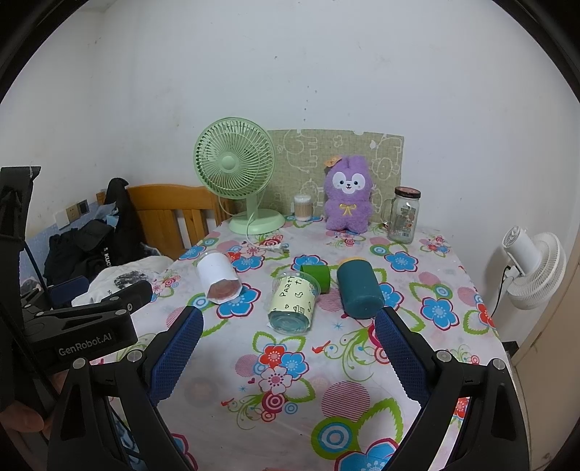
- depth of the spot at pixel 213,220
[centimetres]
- ~85.4 centimetres
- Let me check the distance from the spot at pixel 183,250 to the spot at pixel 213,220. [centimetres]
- ~24.8 centimetres
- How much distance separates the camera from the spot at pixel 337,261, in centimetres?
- ~49.5 centimetres
